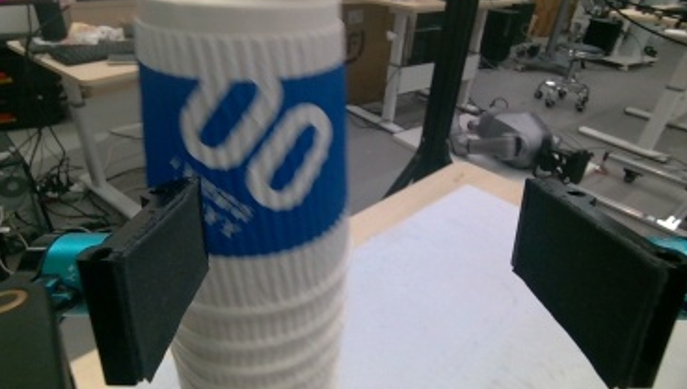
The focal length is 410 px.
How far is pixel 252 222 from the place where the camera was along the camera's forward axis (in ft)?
0.384

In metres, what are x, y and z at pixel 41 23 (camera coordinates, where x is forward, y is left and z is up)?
(1.316, 1.026, 0.583)

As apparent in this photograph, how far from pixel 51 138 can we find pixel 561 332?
8.433ft

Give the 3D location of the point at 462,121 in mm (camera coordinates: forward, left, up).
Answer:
(2551, -737, 452)

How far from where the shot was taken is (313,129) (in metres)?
0.115

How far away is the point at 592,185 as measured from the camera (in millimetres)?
2118

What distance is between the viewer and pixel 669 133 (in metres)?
2.816

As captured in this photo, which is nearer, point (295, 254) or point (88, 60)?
point (295, 254)

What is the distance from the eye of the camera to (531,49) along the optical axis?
4.390m

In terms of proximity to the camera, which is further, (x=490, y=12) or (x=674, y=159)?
(x=490, y=12)

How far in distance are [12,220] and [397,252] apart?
4.613ft

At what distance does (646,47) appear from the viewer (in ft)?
15.050

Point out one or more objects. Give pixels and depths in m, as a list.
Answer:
- top cup [241,159]: 0.109 m

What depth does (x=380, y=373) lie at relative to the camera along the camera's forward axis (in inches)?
16.32

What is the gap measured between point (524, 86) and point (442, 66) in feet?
8.060

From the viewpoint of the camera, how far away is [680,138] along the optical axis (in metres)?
2.743

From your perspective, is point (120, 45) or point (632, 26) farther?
point (632, 26)

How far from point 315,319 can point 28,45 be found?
1.624 metres
